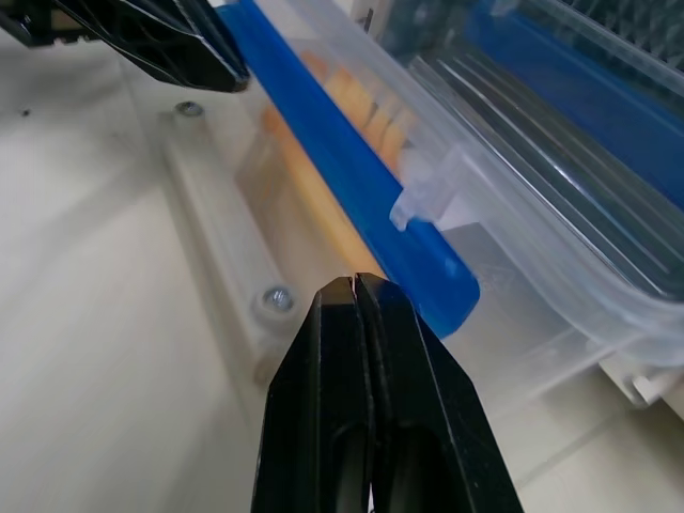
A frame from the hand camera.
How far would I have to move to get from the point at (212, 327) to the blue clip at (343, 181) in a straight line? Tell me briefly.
approx 8.3 cm
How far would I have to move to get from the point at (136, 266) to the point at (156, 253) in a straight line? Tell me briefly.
approx 1.0 cm
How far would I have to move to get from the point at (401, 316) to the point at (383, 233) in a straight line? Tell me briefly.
approx 3.5 cm
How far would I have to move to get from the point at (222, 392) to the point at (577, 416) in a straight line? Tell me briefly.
approx 14.1 cm
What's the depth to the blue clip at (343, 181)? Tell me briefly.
I'd estimate 11.4 cm.
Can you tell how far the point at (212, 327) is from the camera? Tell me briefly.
It's about 16.2 cm away.
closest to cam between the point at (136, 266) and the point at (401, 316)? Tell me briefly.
Pretty sure it's the point at (401, 316).
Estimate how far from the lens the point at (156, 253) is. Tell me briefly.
Its depth is about 17.9 cm.
